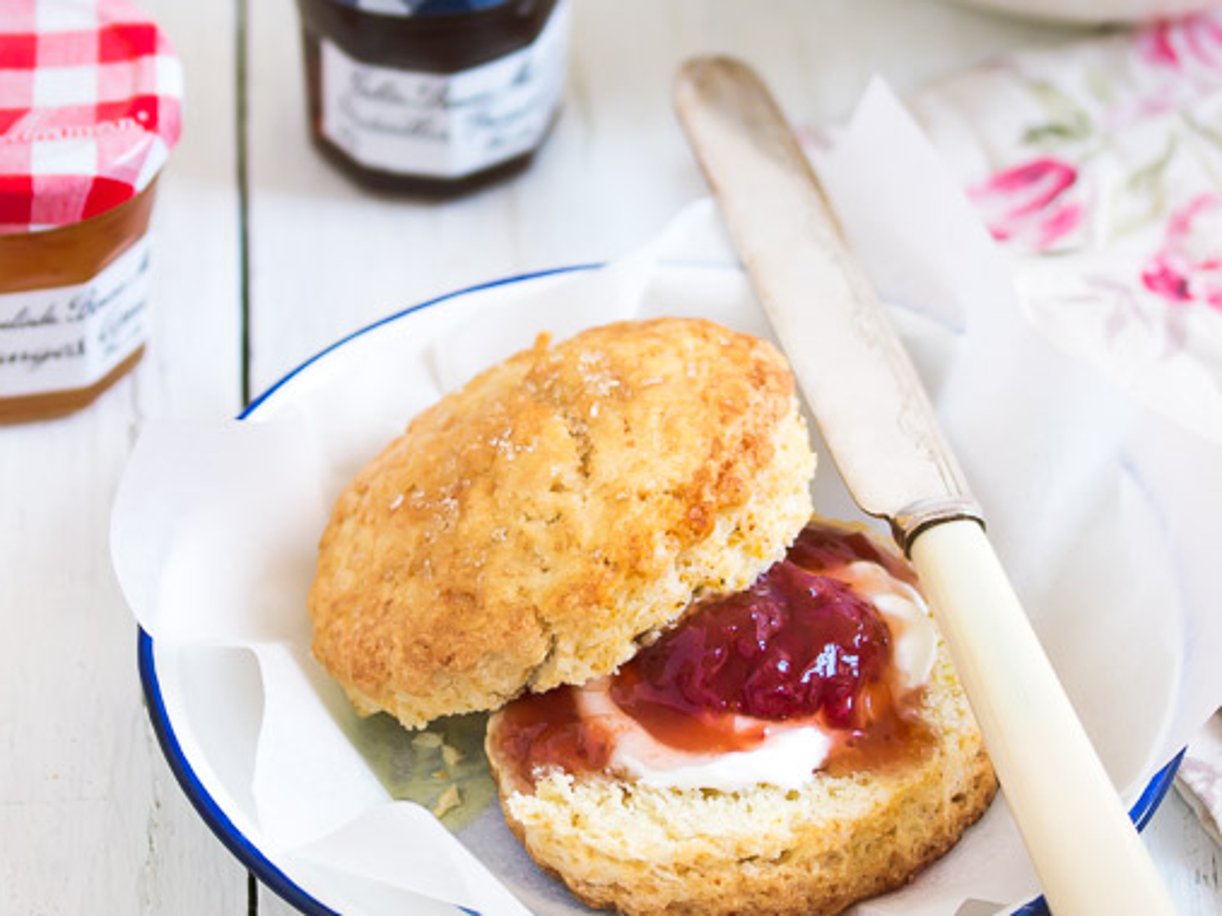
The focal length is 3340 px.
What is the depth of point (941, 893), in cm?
38.0
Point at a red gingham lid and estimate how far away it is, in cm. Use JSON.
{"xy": [10, 102], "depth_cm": 43.6}
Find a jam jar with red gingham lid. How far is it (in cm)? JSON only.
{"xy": [13, 181], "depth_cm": 42.3}
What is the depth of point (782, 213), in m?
0.447
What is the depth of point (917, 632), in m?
0.396
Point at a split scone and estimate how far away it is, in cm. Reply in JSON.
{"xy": [654, 632], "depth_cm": 38.9}
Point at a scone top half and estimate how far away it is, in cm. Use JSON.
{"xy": [560, 517], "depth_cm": 39.0}
